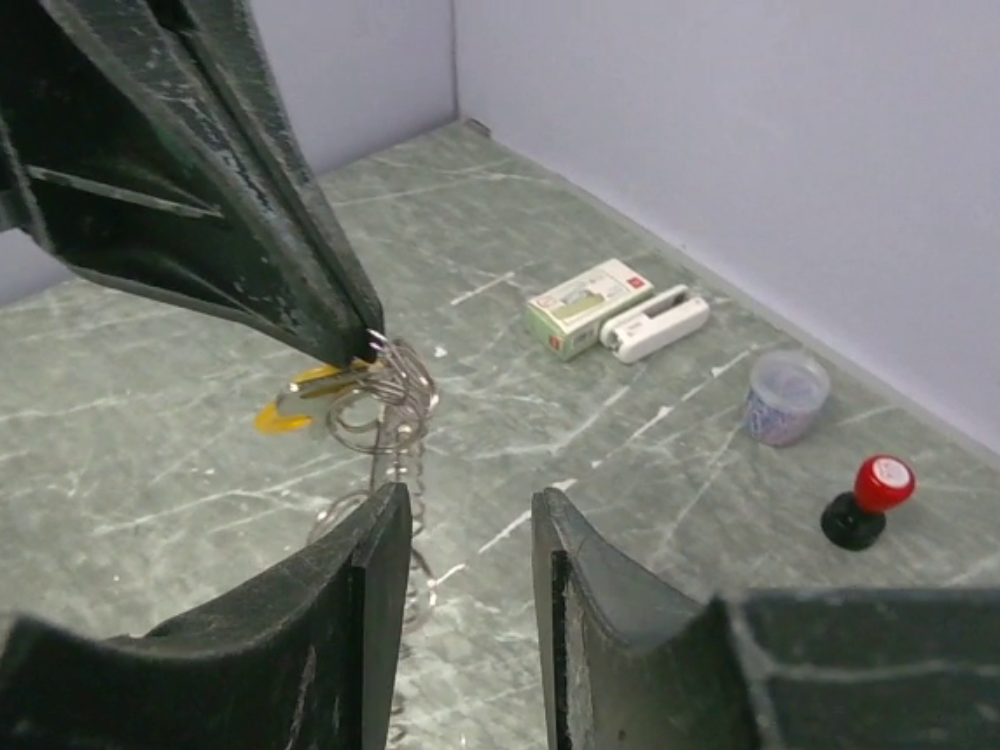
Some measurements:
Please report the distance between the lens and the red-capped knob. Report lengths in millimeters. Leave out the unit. 461
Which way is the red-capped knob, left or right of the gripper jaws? right
